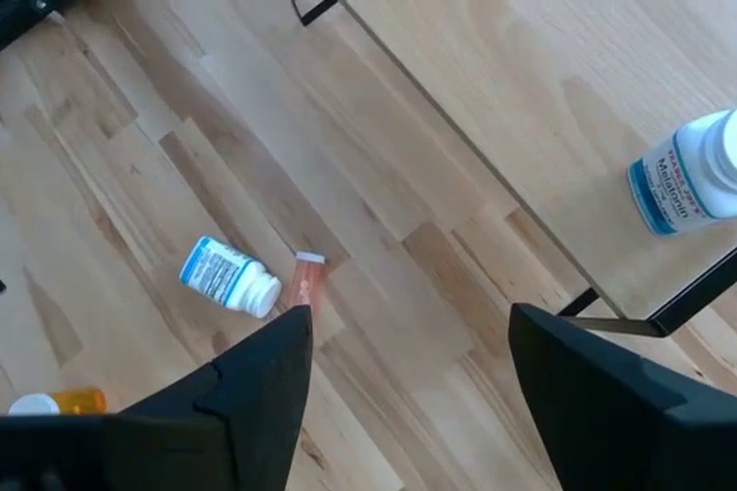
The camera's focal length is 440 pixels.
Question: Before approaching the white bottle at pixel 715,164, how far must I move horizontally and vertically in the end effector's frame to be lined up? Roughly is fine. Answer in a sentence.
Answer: The gripper should go 14 centimeters right and 2 centimeters up.

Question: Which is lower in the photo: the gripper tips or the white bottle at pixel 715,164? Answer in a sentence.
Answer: The gripper tips are lower in the photo.

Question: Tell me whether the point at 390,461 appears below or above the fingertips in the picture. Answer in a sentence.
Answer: The point at 390,461 appears below the fingertips in the picture.

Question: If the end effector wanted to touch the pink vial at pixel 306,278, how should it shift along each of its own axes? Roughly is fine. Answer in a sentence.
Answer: In the end effector's frame, the offset from the fingertips to the pink vial at pixel 306,278 is 8 centimeters left, 12 centimeters down and 29 centimeters forward.

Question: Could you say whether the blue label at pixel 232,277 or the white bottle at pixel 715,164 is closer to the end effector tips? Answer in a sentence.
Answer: That's the white bottle.

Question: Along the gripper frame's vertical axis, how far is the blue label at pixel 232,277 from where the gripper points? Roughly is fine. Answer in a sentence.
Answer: The up/down offset of the blue label at pixel 232,277 from the tool axis, in gripper coordinates, is 11 centimeters down.

